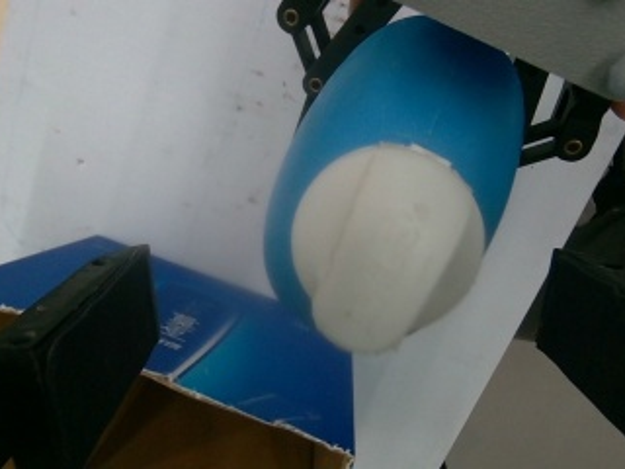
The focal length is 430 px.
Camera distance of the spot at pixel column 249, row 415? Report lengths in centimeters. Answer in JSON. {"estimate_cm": 21.5}
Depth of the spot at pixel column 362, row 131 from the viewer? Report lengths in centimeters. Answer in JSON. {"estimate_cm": 9.4}
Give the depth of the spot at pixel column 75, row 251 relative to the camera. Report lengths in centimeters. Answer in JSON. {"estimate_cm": 33.2}
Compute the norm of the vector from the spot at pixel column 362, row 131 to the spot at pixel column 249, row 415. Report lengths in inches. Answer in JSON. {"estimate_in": 6.8}
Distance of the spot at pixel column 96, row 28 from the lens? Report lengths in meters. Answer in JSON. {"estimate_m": 0.342}
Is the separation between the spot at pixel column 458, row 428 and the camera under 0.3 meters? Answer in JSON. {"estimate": false}
